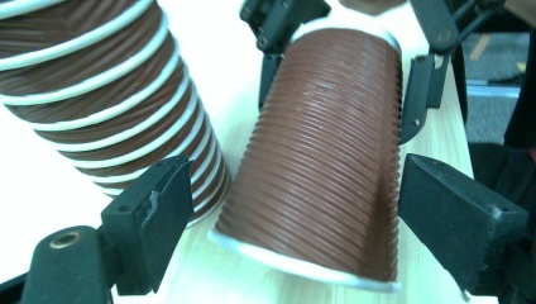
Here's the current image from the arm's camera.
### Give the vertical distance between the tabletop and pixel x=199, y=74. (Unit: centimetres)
about 0.0 cm

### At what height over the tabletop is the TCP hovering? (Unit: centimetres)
about 9.3 cm

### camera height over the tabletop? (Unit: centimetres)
about 18.5 cm

